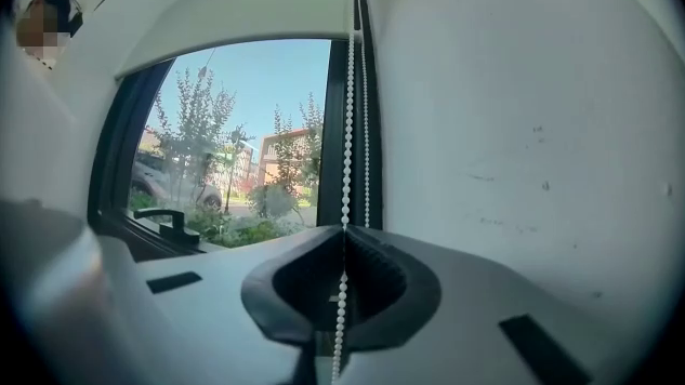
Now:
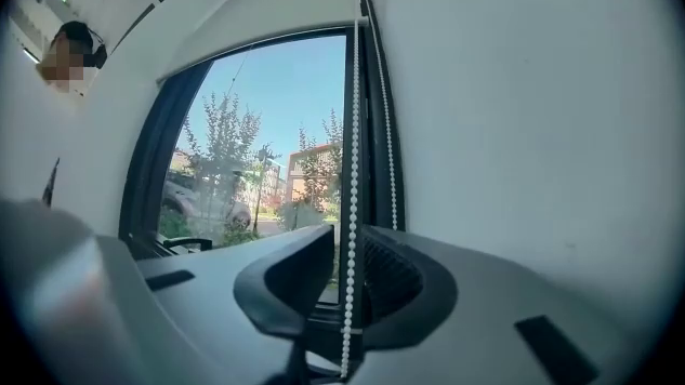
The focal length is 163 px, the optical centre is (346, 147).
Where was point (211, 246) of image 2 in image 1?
[184, 220]
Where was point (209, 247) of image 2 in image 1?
[182, 220]
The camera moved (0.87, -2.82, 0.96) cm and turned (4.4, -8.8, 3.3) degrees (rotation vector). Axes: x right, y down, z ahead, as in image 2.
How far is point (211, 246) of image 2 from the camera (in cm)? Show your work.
In image 1: (184, 220)
Lens distortion: too large to triangulate
Estimated depth: about 27.4 cm
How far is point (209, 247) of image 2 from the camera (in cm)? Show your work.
In image 1: (182, 220)
Lens distortion: too large to triangulate
Estimated depth: about 26.9 cm
